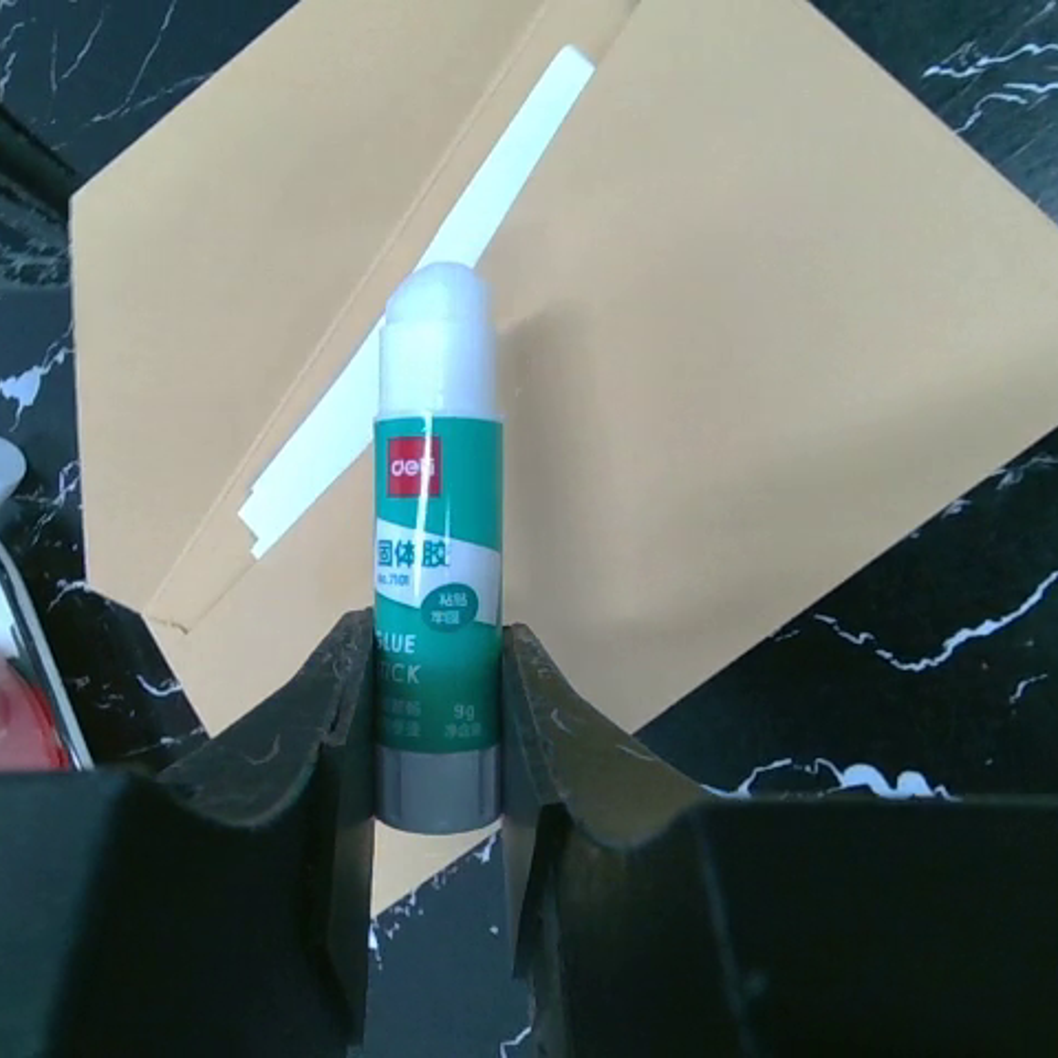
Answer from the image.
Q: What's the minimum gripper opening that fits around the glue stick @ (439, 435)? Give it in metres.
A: about 0.018 m
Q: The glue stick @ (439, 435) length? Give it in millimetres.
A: about 81 mm
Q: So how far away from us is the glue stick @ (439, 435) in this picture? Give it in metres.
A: about 0.121 m
